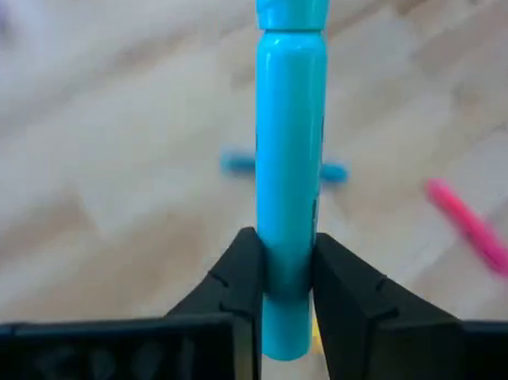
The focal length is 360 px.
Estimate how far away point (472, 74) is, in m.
0.285
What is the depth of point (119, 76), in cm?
23.8
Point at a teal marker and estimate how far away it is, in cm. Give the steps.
Position in the image: (290, 115)
Opposite edges: (255, 172), (321, 172)
Span in the image = 321 - 255 = 66 px
Physical span ≈ 1.6 cm
Depth = focal length · physical span / span in the image = 360 · 1.6 / 66 = 8.7 cm
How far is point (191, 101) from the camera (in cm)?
24.2
